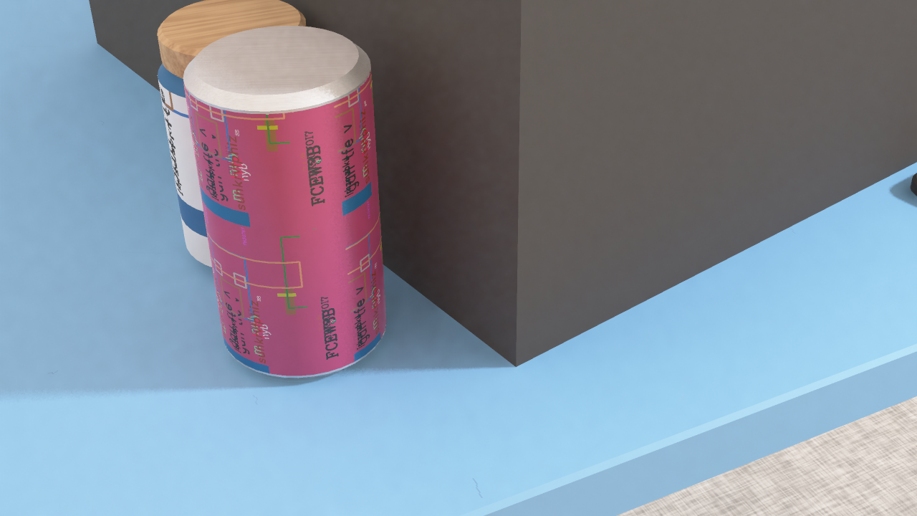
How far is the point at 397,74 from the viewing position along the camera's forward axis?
1.542ft

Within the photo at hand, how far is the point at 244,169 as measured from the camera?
41.7 cm

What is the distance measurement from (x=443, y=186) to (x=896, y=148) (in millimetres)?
247

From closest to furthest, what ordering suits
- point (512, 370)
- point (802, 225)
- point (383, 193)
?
point (512, 370) → point (383, 193) → point (802, 225)

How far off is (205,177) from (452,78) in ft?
0.31

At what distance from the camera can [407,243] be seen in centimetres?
51.2

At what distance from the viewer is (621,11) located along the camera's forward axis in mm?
423

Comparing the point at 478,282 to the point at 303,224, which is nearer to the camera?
the point at 303,224

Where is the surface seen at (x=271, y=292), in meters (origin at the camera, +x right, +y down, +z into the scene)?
(-0.069, 0.012, 0.444)

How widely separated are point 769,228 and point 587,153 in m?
0.14

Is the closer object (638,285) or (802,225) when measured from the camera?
(638,285)

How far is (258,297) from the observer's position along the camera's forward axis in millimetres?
447

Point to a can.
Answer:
(290, 197)

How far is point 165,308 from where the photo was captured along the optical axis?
0.51m

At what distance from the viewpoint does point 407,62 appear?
46.1 cm

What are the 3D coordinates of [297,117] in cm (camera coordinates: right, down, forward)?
(-5.4, -4.7, 40.6)

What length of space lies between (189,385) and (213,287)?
6.6cm

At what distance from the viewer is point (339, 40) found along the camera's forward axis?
44.0 cm
